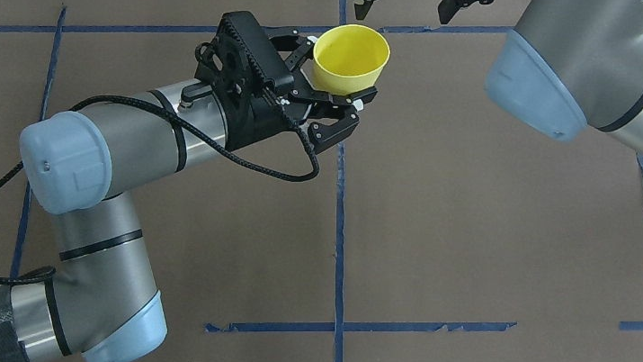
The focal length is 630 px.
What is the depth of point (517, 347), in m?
0.752
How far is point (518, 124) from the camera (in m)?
0.852
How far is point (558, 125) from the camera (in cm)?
40.2
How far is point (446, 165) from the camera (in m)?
0.827
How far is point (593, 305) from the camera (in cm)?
76.7
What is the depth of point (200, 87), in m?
0.532
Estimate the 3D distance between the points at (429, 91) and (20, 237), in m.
0.559
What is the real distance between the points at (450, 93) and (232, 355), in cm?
43.2
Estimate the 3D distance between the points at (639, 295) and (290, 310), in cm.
42.7
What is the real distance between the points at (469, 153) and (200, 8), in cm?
43.2
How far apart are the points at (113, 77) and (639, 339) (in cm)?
75.5
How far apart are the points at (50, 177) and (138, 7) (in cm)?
48.4
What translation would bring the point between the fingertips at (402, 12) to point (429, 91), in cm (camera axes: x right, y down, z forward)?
5.4, 7.5, 22.5
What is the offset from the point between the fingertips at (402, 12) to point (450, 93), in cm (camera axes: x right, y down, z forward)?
8.2, 7.8, 22.4
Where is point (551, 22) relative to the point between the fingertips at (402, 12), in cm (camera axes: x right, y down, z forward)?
7.7, 4.2, -24.1
